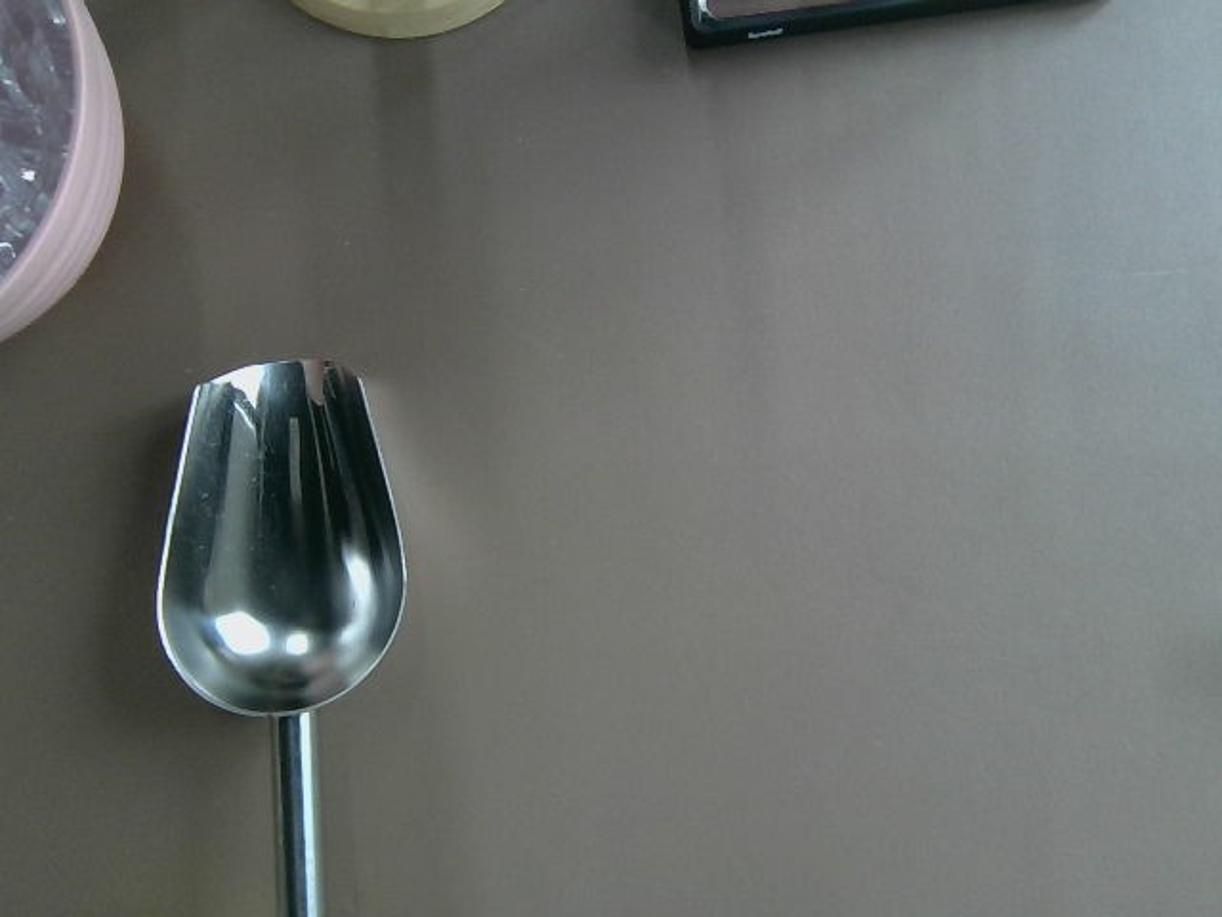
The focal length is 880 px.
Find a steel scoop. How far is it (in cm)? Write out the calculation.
Pixel: (283, 554)
Opposite edges: (155, 617), (386, 650)
Size in the image = √((386 − 155)² + (650 − 617)²) = 233 px
Physical size ≈ 9.0 cm
Distance = focal length × physical size ÷ size in the image = 880 × 9.0 ÷ 233 = 34.0 cm
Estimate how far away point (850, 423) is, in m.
0.396
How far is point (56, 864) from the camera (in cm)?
37.9
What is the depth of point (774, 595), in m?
0.393
